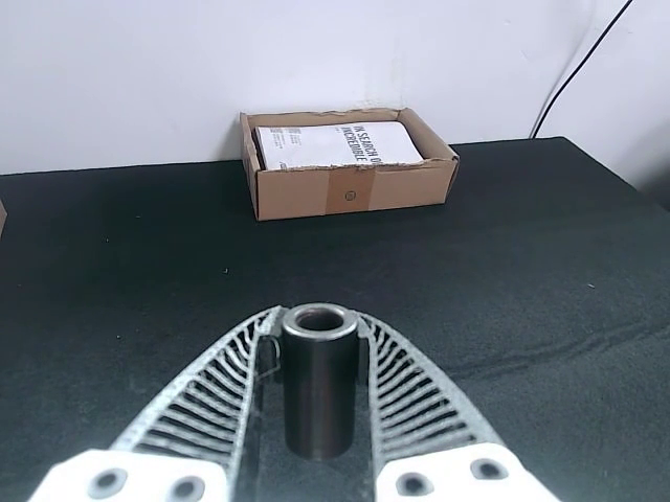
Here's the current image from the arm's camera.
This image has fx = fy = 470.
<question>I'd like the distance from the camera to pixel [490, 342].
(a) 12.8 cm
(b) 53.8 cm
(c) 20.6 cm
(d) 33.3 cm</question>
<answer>d</answer>
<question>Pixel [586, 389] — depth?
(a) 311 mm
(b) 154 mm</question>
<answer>a</answer>
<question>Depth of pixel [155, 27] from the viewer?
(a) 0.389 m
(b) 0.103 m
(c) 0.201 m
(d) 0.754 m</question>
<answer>a</answer>
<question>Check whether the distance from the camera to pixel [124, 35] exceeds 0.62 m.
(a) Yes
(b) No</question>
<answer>b</answer>
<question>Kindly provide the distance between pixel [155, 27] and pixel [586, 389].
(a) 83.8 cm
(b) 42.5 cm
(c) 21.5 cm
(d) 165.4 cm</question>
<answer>b</answer>
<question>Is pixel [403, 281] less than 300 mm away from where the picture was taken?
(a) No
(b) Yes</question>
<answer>a</answer>
